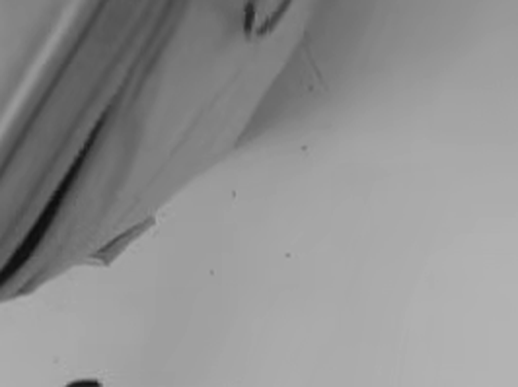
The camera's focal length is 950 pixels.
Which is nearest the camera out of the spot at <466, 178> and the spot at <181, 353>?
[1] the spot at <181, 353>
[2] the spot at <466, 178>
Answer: 2
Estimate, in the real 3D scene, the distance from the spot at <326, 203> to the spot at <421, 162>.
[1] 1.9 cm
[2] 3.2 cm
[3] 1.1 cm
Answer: 2
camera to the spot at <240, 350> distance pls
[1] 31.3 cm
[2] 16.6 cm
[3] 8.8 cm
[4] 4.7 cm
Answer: 1
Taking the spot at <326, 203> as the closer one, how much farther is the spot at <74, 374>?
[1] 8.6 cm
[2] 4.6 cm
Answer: 2
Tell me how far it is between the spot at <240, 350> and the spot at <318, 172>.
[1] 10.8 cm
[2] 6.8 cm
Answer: 2
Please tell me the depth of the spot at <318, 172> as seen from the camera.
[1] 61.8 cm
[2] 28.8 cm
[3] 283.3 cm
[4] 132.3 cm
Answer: 2
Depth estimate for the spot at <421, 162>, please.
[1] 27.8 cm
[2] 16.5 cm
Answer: 1
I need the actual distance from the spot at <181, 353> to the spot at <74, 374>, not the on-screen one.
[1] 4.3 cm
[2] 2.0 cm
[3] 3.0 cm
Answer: 1
